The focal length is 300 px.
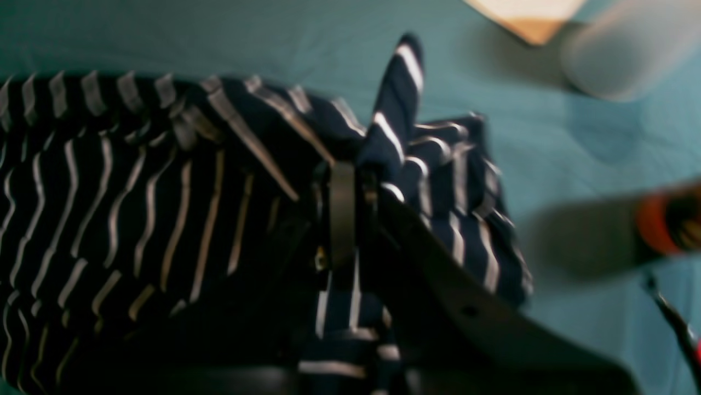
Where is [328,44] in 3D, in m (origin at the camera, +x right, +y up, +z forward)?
(-0.023, 0.153, 0.298)

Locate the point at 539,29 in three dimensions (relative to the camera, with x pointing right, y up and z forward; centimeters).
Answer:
(19.0, 17.1, 30.2)

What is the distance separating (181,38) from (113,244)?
208 millimetres

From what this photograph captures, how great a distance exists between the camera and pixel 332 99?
0.938ft

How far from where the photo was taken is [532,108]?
0.284 metres

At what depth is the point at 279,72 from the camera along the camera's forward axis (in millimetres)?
291

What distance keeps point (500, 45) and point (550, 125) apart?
93mm

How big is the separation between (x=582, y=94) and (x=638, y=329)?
0.704ft

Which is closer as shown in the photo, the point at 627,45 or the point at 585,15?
the point at 627,45

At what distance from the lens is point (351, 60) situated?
0.966ft

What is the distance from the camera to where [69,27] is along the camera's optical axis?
0.299 metres

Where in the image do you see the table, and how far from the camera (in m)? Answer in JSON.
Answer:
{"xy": [220, 38], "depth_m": 0.298}

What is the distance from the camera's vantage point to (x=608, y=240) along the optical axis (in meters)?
0.260

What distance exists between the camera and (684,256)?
25.8 cm

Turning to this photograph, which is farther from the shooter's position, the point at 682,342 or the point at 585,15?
the point at 585,15

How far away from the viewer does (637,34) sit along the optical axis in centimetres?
23.5

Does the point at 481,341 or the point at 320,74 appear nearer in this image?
the point at 481,341

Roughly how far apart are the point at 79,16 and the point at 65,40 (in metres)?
0.030
